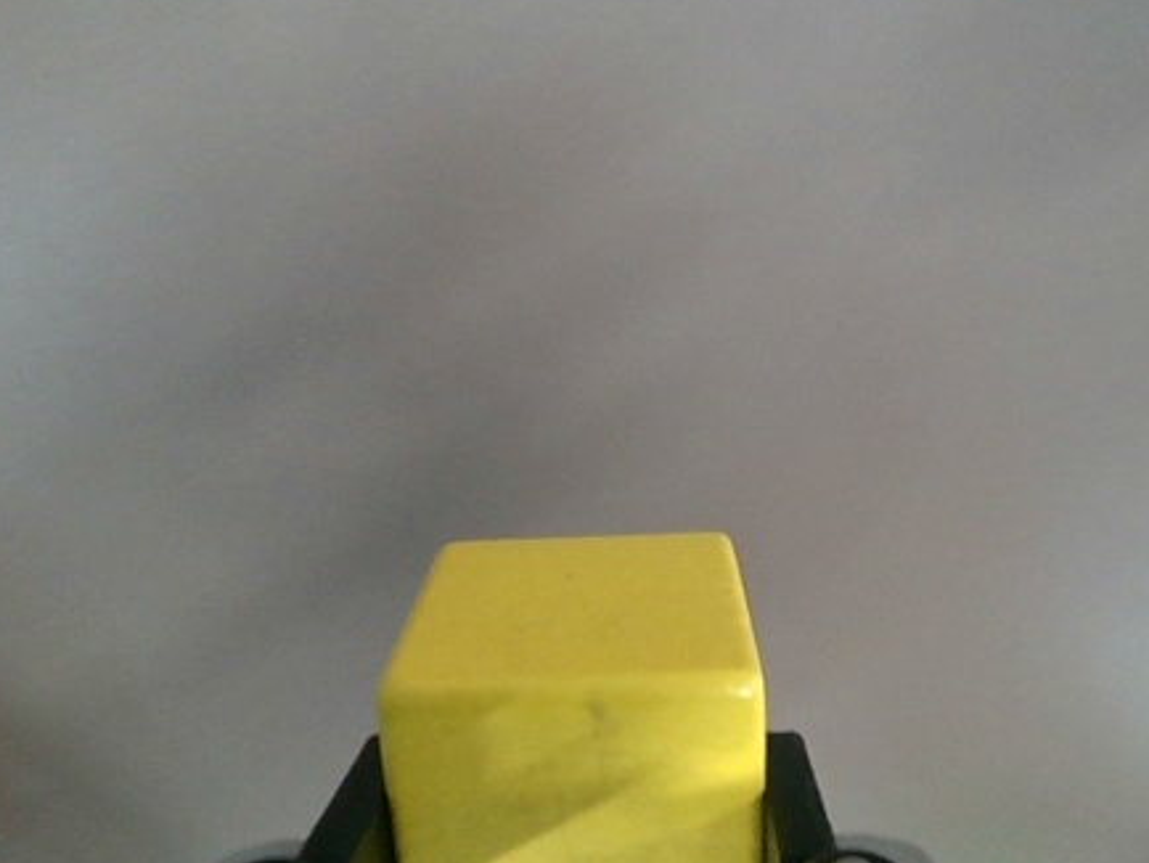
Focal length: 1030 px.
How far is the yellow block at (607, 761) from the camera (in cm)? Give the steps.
Actual size ≈ 5.0 cm
Edges: (387, 769), (763, 757)
Apparent size = sqrt((763 - 387)^2 + (769 - 757)^2) = 376 px
Depth = focal length * actual size / apparent size = 1030 * 5.0 / 376 = 13.7 cm
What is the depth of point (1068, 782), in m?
0.48
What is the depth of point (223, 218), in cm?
33.3
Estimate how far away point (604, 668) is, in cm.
13.7
